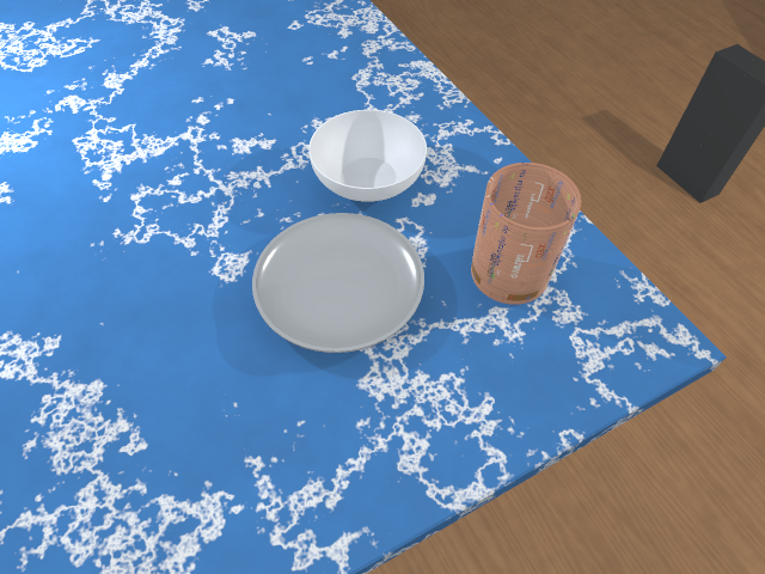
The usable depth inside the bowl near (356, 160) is 4 cm.
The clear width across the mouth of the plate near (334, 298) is 16 cm.
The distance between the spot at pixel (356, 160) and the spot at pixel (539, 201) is 23 cm.
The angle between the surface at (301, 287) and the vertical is 90°.
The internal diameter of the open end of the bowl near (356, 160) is 12 cm.
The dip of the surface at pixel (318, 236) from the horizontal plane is 20°.
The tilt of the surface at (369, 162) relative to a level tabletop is 3°.
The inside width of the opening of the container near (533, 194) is 8 cm.
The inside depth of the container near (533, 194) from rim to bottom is 11 cm.
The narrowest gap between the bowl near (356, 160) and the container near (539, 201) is 9 cm.
